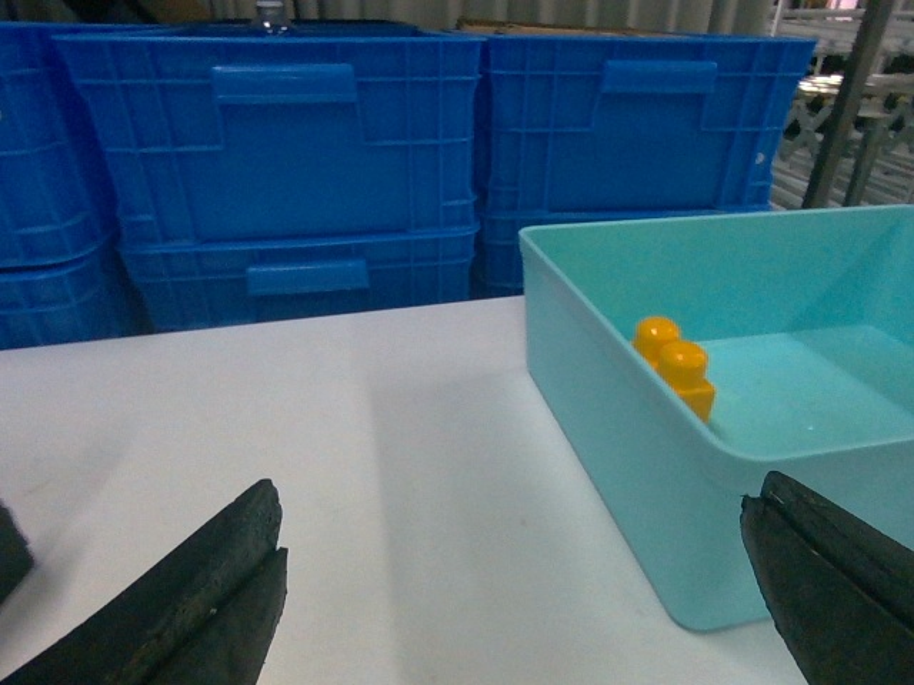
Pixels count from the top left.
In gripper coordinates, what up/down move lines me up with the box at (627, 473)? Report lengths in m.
The gripper should go 0.110 m down.
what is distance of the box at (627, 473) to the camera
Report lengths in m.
Depth: 0.265 m.
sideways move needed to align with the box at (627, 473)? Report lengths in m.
Around 0.063 m right.
